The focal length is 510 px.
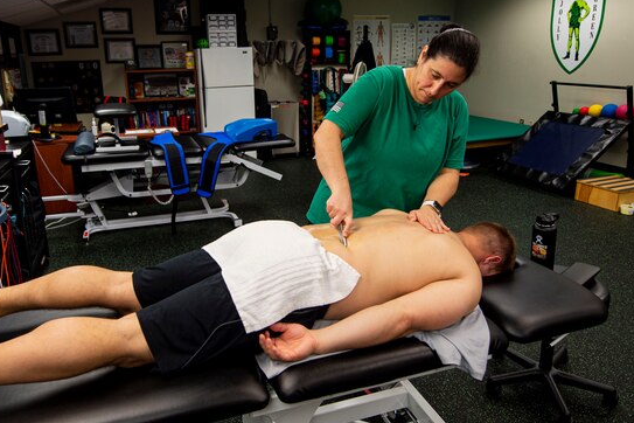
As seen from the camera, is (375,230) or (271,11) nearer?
(375,230)

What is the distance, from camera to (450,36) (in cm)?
139

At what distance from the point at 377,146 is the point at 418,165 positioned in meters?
0.15

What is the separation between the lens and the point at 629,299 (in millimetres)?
2747

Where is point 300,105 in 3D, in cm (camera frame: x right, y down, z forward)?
(-21, -134, 651)

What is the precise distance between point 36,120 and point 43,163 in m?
0.73

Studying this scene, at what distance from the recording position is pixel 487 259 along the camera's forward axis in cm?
159

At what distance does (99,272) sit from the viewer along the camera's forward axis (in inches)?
55.4

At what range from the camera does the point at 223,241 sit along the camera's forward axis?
4.58 feet

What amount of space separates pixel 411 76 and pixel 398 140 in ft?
0.64

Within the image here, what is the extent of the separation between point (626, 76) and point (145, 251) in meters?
4.75

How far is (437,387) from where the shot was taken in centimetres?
203

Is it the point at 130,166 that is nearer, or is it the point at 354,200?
the point at 354,200

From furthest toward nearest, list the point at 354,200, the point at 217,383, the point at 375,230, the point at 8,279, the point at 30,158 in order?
1. the point at 30,158
2. the point at 8,279
3. the point at 354,200
4. the point at 375,230
5. the point at 217,383

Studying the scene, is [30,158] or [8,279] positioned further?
[30,158]

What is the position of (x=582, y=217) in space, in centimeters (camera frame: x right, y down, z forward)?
(206, 5, 411)

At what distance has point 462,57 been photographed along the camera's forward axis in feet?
4.56

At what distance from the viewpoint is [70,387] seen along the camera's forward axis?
3.63 ft

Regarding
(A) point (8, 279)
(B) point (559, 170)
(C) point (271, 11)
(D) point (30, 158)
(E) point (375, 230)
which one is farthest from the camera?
(C) point (271, 11)

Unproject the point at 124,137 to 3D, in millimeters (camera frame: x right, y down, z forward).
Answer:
(-1490, -572, 3893)

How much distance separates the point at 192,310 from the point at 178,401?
0.21m

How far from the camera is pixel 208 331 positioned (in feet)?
3.83

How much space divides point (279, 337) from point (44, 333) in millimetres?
524
